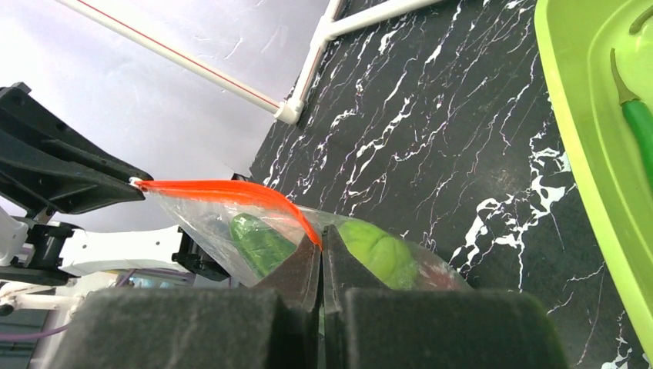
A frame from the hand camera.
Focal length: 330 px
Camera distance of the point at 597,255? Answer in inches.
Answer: about 9.3 in
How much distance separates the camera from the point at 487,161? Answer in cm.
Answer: about 32.8 cm
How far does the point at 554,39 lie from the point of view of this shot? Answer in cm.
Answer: about 23.5 cm
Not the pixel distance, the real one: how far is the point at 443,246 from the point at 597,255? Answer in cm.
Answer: about 12.5 cm
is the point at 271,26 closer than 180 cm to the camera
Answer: yes
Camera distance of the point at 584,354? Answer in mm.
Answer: about 224 mm
